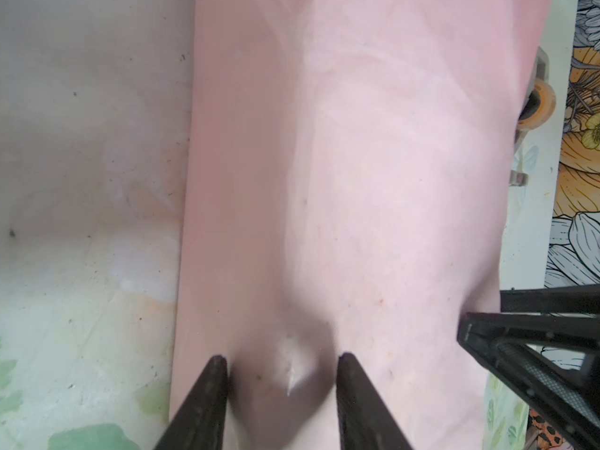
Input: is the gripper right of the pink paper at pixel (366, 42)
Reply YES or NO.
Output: NO.
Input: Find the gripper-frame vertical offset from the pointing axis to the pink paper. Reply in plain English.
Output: In the eye-in-hand camera, the up/down gap between the gripper's aim and the pink paper is 3.3 inches up.
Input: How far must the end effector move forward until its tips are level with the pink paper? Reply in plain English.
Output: Only counting the approach direction, the pink paper is forward of the fingertip plane by 1.2 inches.
